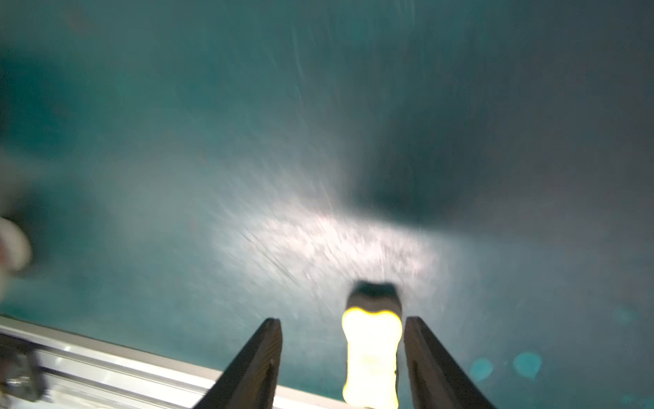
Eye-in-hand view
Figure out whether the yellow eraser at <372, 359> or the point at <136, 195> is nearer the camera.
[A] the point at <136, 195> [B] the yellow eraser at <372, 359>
[B]
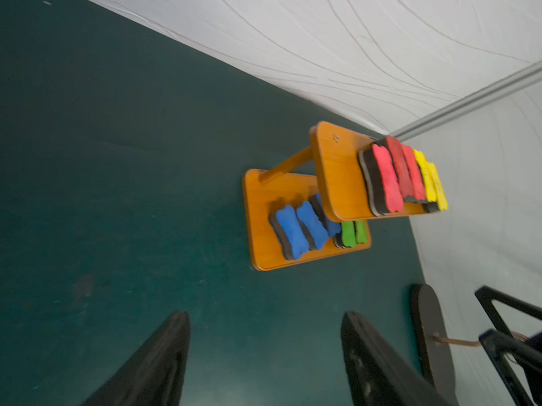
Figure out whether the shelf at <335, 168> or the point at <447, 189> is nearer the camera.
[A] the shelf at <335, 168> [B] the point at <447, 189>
[A]
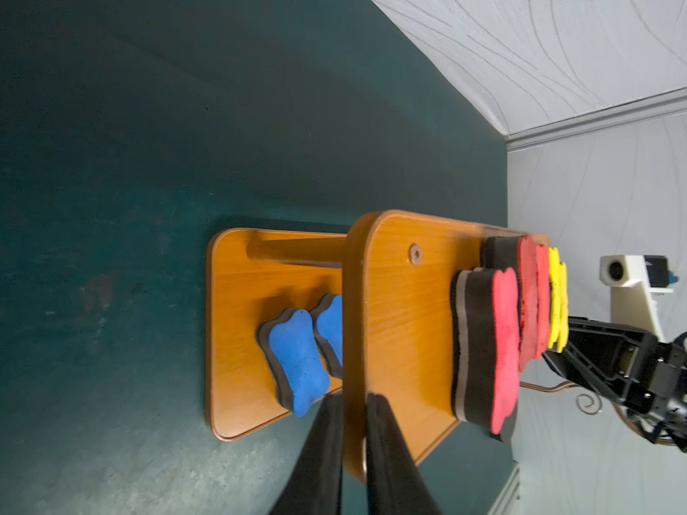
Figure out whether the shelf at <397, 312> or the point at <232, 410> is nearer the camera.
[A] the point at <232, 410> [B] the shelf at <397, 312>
[B]
